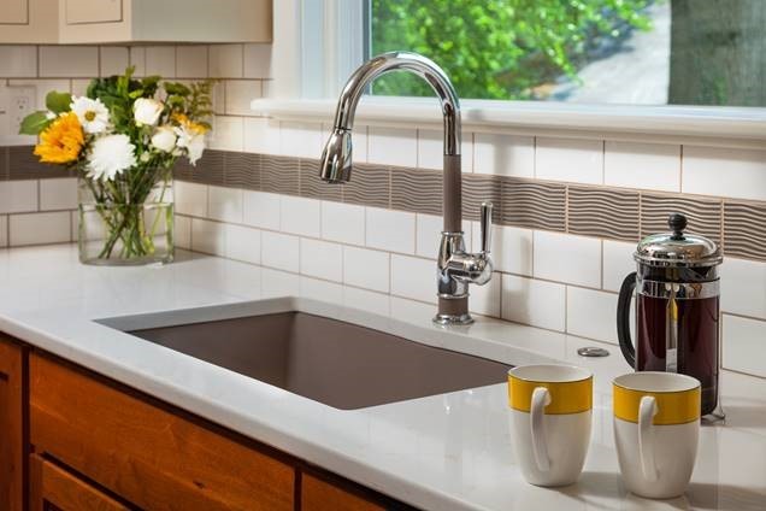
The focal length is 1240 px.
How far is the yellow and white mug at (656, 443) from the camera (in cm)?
117.5
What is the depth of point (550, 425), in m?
1.214
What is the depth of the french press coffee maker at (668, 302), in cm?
147.2
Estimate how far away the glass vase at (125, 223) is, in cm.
270.9
